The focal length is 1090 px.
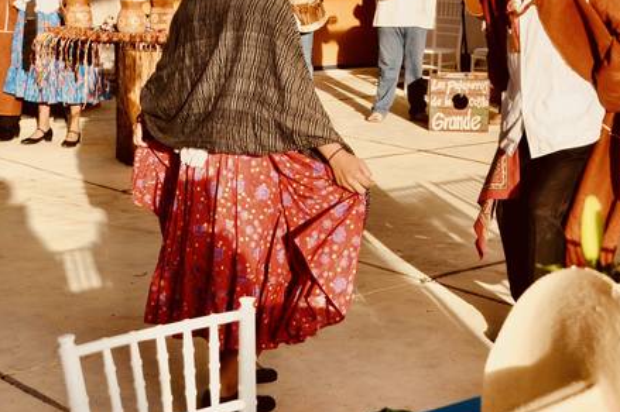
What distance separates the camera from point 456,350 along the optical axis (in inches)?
172

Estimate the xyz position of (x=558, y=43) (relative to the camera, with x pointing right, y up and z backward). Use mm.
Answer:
(902, 591, -3861)

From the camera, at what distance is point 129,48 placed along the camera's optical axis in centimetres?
709

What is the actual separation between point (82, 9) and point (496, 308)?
376 centimetres

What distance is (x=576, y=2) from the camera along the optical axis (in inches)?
150

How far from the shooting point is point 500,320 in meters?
4.61

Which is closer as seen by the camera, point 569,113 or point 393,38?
point 569,113

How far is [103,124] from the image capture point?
9.11 m

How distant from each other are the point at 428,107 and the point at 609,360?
773 centimetres

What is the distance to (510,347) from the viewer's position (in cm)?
136

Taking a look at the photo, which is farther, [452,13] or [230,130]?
[452,13]

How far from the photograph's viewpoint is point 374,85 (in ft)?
36.5

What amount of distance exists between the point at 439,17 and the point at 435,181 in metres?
4.54

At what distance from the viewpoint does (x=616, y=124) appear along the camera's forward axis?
13.2 ft

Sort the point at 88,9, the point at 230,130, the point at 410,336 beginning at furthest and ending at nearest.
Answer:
the point at 88,9
the point at 410,336
the point at 230,130

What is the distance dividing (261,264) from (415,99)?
5.97 meters

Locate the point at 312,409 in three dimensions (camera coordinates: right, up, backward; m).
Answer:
(0.01, -0.71, -3.85)

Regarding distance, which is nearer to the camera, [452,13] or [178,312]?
[178,312]

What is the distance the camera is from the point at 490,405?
139cm

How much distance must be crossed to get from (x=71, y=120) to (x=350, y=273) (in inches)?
197

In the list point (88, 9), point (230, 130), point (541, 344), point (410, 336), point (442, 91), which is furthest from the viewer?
point (442, 91)

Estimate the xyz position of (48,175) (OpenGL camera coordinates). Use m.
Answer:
(-1.71, 0.21, -7.33)

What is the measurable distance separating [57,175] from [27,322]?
2733mm
